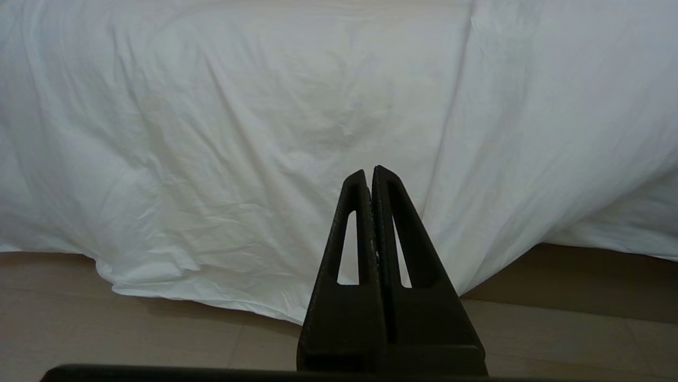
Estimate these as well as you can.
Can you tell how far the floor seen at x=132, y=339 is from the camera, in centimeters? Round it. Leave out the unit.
74
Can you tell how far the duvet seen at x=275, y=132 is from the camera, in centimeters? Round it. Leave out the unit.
48
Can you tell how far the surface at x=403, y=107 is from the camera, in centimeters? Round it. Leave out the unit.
46
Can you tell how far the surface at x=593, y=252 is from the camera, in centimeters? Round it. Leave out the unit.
73
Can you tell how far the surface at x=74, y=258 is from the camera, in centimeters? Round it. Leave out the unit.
89
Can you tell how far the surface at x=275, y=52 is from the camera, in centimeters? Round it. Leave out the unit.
48
